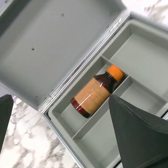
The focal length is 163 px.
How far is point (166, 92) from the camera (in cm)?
25.2
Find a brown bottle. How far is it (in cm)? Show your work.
Pixel: (97, 91)
Endpoints: (77, 111), (119, 68)
Apparent size = sqrt((119 - 77)^2 + (111 - 68)^2) = 60 px
True size ≈ 9.9 cm
Distance from the camera = focal length * true size / apparent size = 163 * 9.9 / 60 = 26.9 cm
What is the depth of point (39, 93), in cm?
33.0
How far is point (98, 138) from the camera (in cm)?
27.8
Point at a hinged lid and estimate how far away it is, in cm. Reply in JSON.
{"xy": [46, 39], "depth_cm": 31.2}
